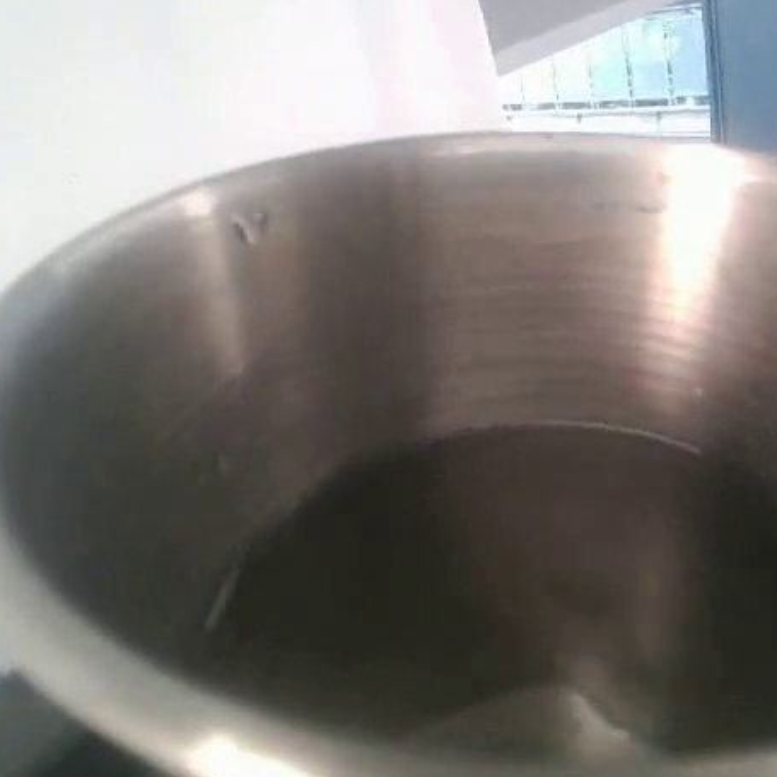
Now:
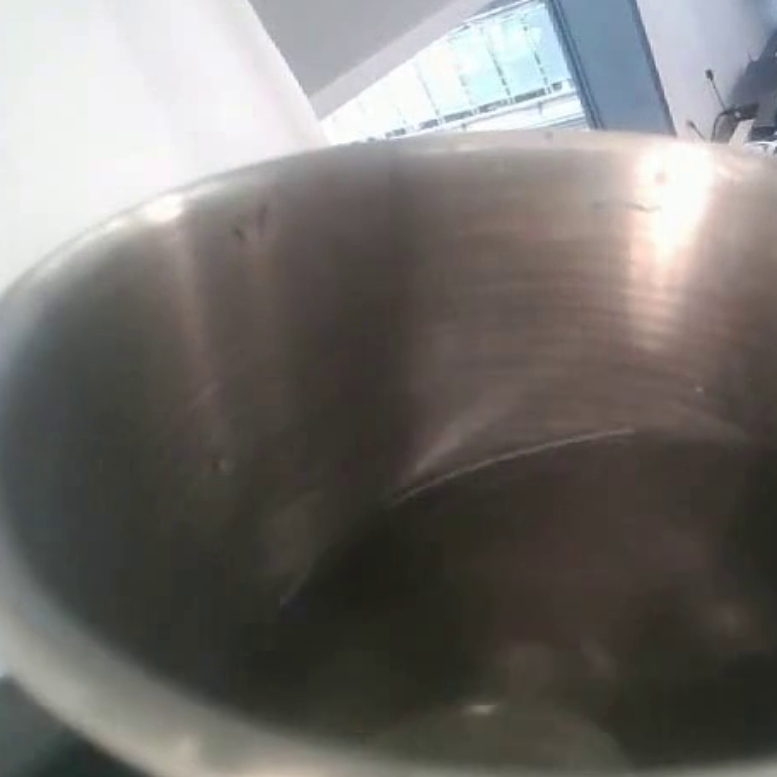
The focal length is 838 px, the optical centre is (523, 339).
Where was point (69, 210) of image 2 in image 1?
[258, 123]
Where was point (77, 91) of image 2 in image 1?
[292, 16]
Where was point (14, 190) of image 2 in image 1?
[218, 93]
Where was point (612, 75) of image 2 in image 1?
[749, 107]
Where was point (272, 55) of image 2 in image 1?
[462, 21]
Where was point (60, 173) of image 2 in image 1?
[259, 87]
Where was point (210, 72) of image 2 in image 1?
[406, 25]
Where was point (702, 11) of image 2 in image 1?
out of view
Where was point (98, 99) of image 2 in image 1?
[307, 28]
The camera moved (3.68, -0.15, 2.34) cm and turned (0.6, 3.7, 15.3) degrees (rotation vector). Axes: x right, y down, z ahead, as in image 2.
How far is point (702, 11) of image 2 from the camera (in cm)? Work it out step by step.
Match in image 1: out of view, so can't triangulate
Estimated depth: about 255.6 cm
